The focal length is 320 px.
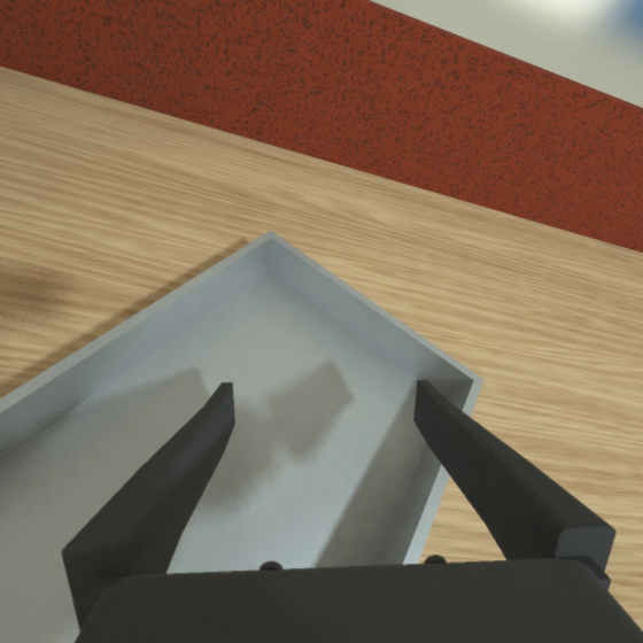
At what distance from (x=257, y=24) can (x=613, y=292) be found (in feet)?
1.52

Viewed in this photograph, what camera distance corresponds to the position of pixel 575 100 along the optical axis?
0.32m

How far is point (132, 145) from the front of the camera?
298 mm

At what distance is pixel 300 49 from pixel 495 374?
1.087ft

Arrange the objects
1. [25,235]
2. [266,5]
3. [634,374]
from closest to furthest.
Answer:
1. [25,235]
2. [266,5]
3. [634,374]

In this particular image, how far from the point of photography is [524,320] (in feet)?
0.98

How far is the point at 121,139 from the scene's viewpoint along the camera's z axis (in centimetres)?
29.8

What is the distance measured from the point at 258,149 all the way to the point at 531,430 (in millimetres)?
363

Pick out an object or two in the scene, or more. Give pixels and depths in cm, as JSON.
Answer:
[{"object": "tray", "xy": [286, 456], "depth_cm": 17.3}]

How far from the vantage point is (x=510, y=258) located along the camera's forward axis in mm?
355

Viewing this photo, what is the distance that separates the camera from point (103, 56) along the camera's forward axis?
1.002 feet

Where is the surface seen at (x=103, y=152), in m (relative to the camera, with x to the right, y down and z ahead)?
(-0.190, -0.148, 0.282)

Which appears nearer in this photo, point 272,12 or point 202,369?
point 202,369

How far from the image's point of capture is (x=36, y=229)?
8.58 inches

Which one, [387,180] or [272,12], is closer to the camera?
[272,12]

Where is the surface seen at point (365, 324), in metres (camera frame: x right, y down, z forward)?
(0.030, 0.002, 0.221)

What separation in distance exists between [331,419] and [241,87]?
1.080ft

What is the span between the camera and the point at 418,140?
0.35 m
